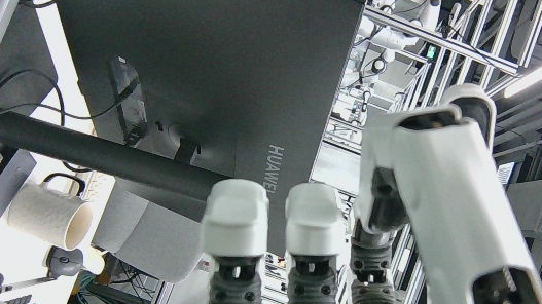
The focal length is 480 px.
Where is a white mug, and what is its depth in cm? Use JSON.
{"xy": [56, 217], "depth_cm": 72.7}
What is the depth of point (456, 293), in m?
0.091
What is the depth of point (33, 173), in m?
0.741
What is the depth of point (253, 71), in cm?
49.2
